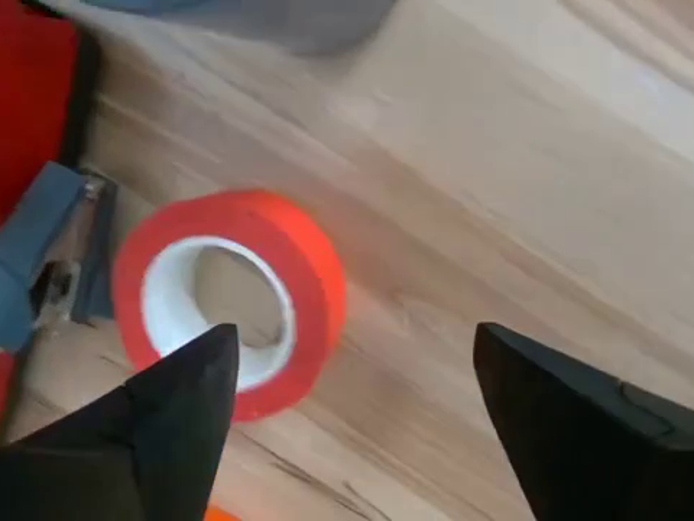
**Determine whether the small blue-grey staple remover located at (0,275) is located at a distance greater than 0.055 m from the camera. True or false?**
true

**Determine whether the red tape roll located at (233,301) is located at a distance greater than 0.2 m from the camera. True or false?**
false

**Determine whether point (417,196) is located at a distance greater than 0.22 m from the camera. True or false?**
false

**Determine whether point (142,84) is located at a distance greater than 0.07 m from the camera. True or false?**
true

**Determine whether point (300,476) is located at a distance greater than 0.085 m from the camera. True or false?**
true

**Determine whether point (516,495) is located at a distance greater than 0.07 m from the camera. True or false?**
true

